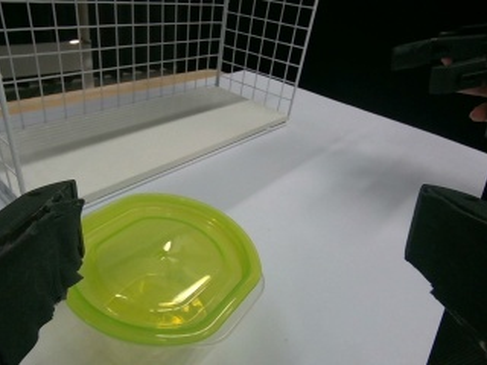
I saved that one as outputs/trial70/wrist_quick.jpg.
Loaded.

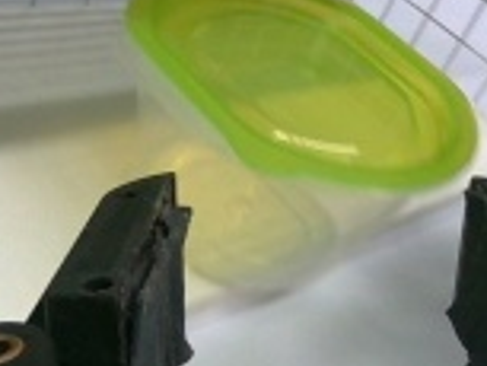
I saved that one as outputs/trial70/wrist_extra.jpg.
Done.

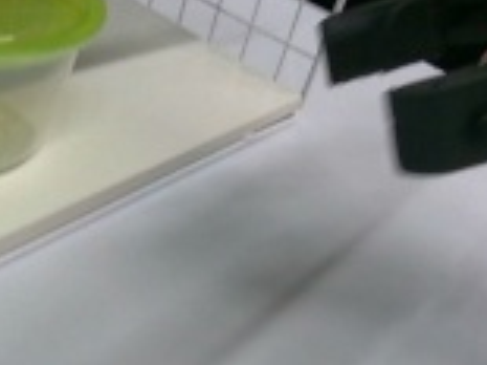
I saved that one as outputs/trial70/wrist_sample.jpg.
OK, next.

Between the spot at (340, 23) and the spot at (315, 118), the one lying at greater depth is the spot at (315, 118).
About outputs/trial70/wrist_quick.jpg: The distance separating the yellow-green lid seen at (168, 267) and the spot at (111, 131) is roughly 260 mm.
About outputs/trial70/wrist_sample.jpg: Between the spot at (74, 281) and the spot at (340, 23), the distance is 133 mm.
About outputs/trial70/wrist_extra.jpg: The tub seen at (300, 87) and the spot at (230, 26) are 29 mm apart.
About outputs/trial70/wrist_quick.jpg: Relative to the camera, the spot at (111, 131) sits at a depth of 384 mm.
